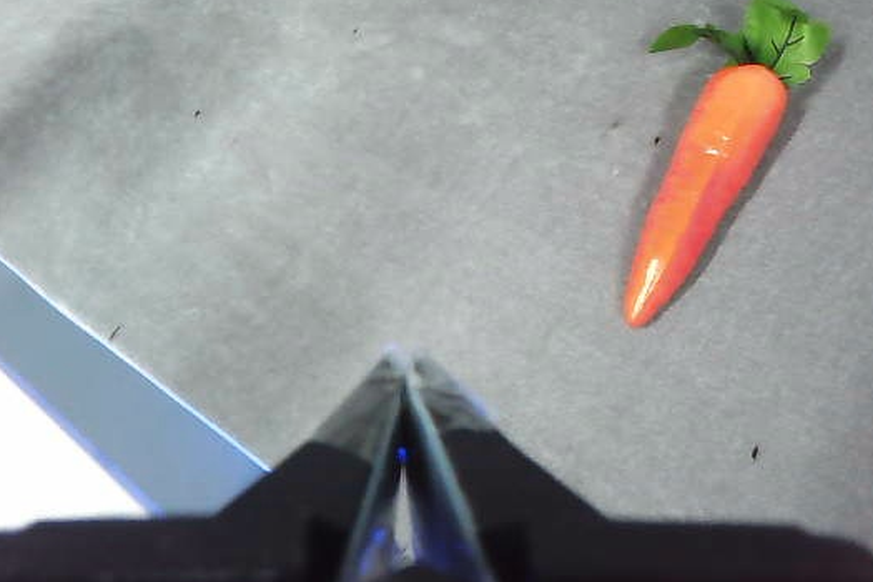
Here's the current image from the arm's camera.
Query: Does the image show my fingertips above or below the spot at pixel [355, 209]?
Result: below
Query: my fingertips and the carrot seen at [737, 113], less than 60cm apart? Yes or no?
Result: yes
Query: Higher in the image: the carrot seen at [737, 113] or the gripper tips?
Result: the carrot seen at [737, 113]
